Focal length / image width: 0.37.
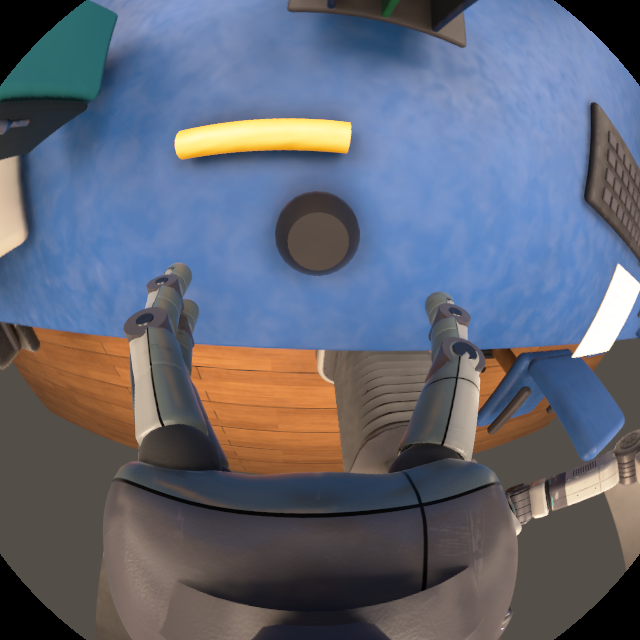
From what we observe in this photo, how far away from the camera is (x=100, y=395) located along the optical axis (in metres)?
1.694

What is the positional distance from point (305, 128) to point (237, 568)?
0.263 m

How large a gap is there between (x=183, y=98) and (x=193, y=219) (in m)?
0.161

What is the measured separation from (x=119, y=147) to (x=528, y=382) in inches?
61.75

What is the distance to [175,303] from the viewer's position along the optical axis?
8.6 cm

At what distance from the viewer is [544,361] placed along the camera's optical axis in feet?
2.344

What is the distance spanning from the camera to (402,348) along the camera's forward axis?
382 millimetres

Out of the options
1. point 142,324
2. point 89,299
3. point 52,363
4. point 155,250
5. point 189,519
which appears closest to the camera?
point 189,519

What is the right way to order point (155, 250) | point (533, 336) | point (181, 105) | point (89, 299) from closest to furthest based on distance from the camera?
point (181, 105), point (155, 250), point (89, 299), point (533, 336)

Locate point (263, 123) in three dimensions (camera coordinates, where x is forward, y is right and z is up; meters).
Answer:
(0.170, -0.054, 0.188)

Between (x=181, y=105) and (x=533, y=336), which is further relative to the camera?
(x=533, y=336)

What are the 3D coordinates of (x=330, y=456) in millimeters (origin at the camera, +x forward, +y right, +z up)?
(2237, 111, -1439)

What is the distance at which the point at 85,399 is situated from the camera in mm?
1782

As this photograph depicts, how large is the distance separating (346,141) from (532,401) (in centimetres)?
163.6

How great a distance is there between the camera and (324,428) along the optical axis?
6.144 feet

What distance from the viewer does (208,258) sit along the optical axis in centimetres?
28.1

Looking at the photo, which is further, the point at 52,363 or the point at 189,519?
the point at 52,363

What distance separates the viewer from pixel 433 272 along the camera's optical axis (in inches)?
11.95

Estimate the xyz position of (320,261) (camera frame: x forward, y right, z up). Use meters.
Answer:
(0.235, 0.001, 0.059)

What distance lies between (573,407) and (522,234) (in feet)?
2.749

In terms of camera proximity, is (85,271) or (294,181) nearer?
(294,181)

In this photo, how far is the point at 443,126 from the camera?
0.625 feet

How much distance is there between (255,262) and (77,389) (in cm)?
322.5
